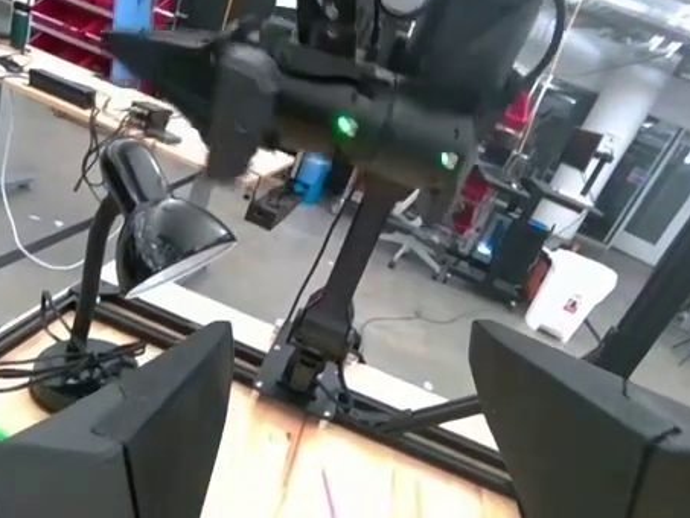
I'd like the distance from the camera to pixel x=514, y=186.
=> Close to 152.0 inches.
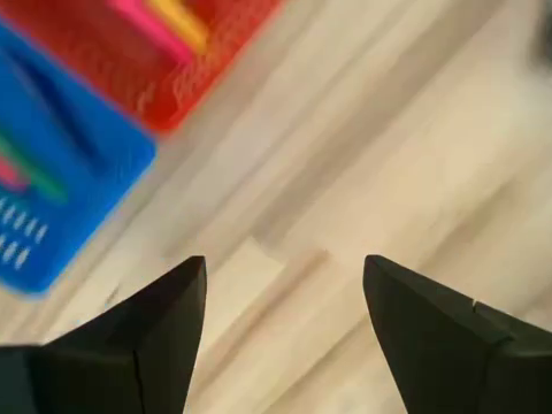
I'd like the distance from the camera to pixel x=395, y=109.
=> Close to 10.2 inches.
